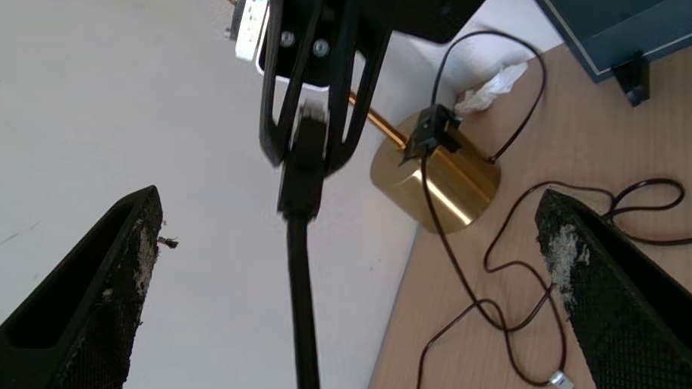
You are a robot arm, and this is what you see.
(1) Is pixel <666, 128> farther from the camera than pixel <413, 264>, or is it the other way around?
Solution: It's pixel <413, 264>.
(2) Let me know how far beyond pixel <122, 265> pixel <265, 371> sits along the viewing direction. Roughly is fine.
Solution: Pixel <265, 371> is 37 cm farther back.
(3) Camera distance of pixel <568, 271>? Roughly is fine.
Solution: Close to 12 cm.
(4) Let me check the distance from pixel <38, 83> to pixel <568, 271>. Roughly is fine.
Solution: 45 cm
